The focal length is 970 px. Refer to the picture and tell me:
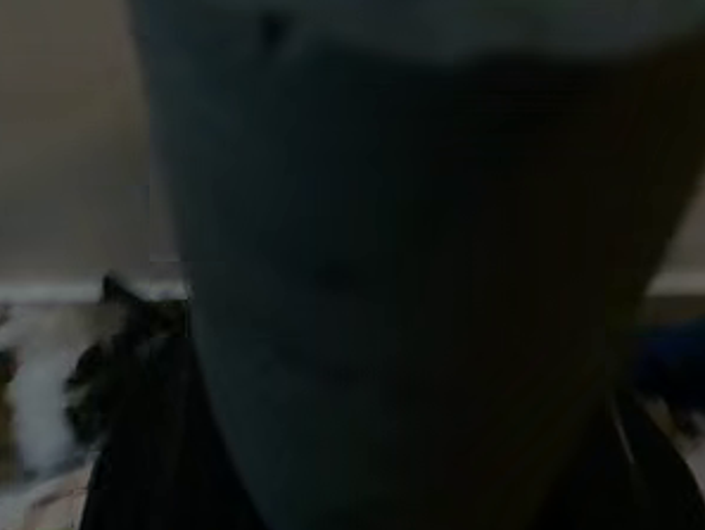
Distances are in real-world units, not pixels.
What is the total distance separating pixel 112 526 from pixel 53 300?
767 mm

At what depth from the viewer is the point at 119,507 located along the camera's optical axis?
0.221 feet

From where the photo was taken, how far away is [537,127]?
0.04 meters

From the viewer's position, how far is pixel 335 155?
4.5 centimetres

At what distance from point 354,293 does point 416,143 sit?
0.033 feet

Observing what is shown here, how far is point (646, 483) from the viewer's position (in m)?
0.07

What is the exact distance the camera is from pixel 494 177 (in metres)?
0.04

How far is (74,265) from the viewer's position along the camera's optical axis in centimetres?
76.1

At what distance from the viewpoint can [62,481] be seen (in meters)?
0.76

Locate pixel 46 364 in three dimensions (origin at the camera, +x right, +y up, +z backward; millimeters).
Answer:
(-252, -81, -788)

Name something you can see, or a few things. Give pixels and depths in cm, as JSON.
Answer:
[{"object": "grey broom handle", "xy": [447, 172], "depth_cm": 4.5}]

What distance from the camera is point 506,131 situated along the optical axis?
0.04 metres

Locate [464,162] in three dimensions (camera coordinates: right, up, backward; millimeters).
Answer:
(5, 5, -44)
